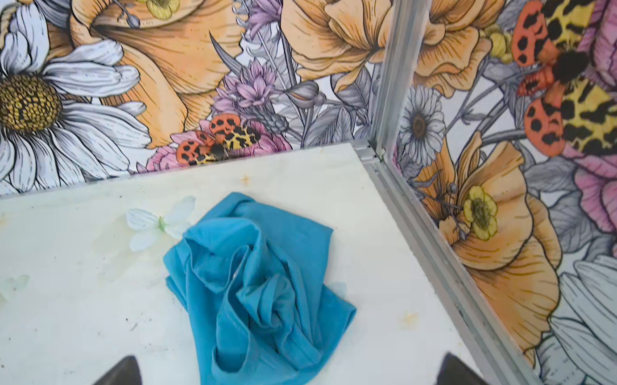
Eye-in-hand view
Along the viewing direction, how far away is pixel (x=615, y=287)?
about 0.266m
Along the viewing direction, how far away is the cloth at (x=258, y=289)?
about 0.264m
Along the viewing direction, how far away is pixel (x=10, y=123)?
about 0.419m
